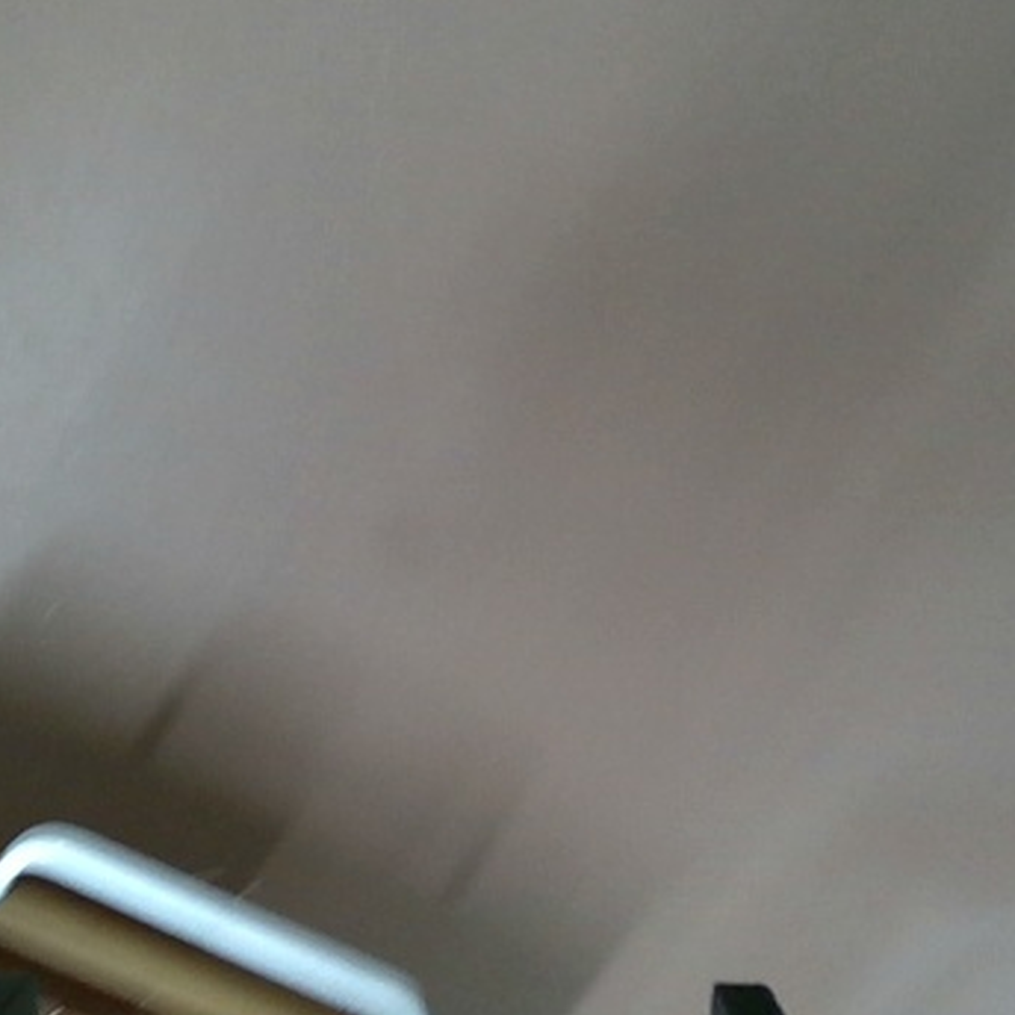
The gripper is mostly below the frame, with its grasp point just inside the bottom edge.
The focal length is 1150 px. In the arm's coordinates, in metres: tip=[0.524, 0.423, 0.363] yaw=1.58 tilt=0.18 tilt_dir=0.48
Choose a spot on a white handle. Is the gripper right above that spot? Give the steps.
White handle: at (154, 895)
Going straight down, the gripper lands at: (361, 508)
Gap right in the image ≈ -0.079 m
Gap up in the image ≈ -0.110 m
Image right, in the arm's axes = (cos(yaw), sin(yaw)) = (cos(1.58), sin(1.58)) = (-0.009, 1.000)
Image up, in the arm's axes = (-sin(yaw), cos(yaw)) = (-1.000, -0.009)
Move = gap right · image right + gap up · image up = -0.079 · (-0.009, 1.000) + (-0.110) · (-1.000, -0.009) = (0.111, -0.078) m
Goal = tip + move = (0.524, 0.423) + (0.111, -0.078) = (0.635, 0.345) m
Distance to move = √(0.111² + (-0.078)²) = 0.136 m
Lined up (within 0.02 m)? 0.136 ≥ 0.02, so no
